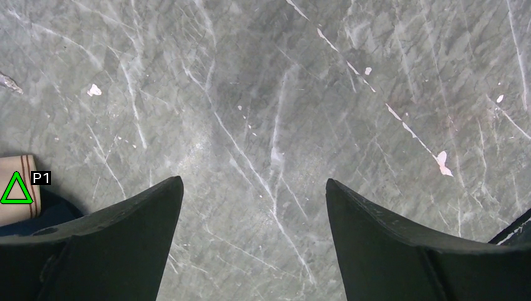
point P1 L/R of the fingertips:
Left
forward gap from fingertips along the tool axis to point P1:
45mm
